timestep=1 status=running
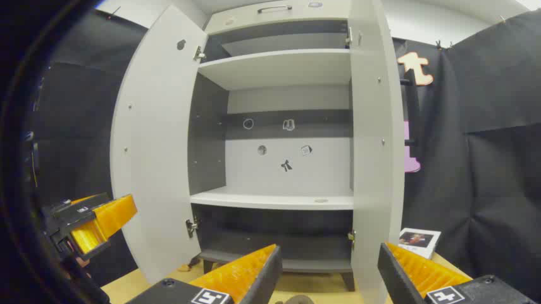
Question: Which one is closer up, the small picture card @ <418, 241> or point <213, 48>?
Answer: the small picture card @ <418, 241>

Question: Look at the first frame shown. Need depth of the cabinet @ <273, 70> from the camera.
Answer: 638 millimetres

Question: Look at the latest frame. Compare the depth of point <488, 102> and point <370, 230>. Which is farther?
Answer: point <488, 102>

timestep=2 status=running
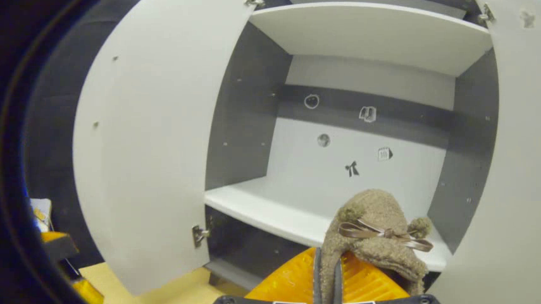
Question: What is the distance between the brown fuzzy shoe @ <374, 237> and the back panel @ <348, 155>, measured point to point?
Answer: 425 millimetres

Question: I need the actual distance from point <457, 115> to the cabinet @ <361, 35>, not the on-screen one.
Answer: 311 millimetres

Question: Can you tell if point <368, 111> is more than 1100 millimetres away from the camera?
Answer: no

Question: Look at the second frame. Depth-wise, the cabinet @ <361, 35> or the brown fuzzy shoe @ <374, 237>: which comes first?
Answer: the brown fuzzy shoe

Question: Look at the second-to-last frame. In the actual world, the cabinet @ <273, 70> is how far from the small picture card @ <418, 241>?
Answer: 828 millimetres

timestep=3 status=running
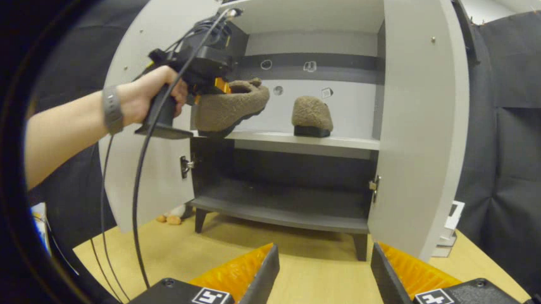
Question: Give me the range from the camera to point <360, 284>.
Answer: 290 millimetres

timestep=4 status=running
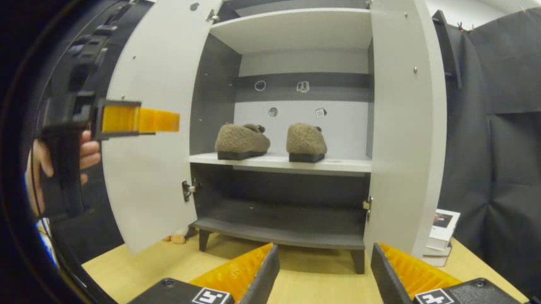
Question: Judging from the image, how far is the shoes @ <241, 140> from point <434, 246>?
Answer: 572 millimetres

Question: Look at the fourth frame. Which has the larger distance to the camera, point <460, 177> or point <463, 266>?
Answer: point <460, 177>

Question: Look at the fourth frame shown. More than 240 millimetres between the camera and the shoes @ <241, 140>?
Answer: yes

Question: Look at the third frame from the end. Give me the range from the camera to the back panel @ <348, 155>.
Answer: 505 millimetres

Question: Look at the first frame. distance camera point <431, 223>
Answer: 776 millimetres

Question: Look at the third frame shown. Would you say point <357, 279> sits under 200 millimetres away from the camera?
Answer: no

